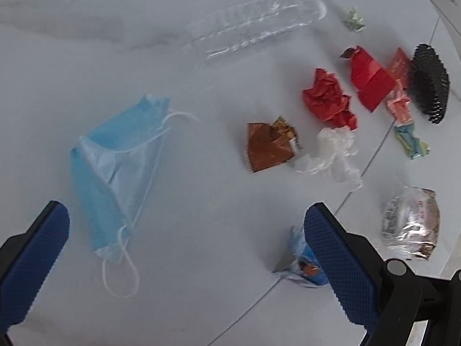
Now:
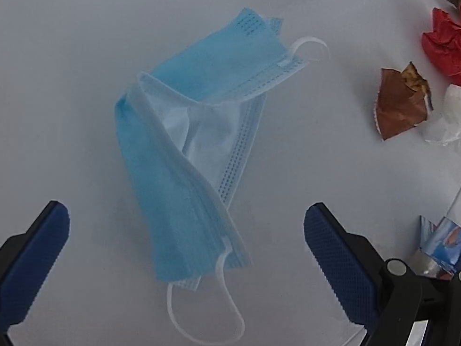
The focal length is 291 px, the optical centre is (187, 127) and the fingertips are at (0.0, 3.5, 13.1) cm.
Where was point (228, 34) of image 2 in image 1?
[131, 111]
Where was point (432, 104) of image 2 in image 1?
[299, 144]
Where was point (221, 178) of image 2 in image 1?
[134, 196]
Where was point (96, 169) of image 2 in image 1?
[57, 192]
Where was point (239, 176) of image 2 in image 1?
[145, 195]
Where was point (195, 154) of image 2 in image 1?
[118, 182]
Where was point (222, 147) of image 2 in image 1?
[135, 177]
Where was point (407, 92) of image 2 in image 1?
[272, 138]
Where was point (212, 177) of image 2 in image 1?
[128, 195]
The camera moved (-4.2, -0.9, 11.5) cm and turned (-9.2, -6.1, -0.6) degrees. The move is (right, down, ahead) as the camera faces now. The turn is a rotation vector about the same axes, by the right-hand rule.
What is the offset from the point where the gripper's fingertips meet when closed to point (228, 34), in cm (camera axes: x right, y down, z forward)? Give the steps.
Match in image 1: (131, 111)
Lens distortion: small
Without the rotation = (131, 111) rotated by (9.2, 6.1, 0.6) degrees = (162, 63)
Parallax in x = 162 - 228 = -66 px
Pixels from centre = 162 - 187 = -25 px
Depth = (focal length * move right - pixels from centre * move ahead) / parallax = (291 * (-4.2) - (-25) * 11.5) / (-66) = (-1222.2 - (-287.5)) / (-66) = -934.7 / (-66) = 14.2 cm
Right of the camera ≈ 2.1 cm
Down from the camera ≈ -4.7 cm
Offset = (right, down, depth) - fingertips = (2.1, -4.7, 14.2) - (0.0, 3.5, 13.1) = (2.1, -8.2, 1.1) cm
Would closing now pinch that exact spot? no
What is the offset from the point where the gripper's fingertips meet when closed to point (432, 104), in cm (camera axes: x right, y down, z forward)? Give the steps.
Match in image 1: (299, 144)
Lens distortion: too large to triangulate
Depth by eye ≈ 17.4 cm
Right of the camera ≈ 20.0 cm
Down from the camera ≈ -1.9 cm
Offset = (right, down, depth) - fingertips = (20.0, -1.9, 17.4) - (0.0, 3.5, 13.1) = (20.0, -5.4, 4.3) cm
Would closing now pinch that exact spot? no
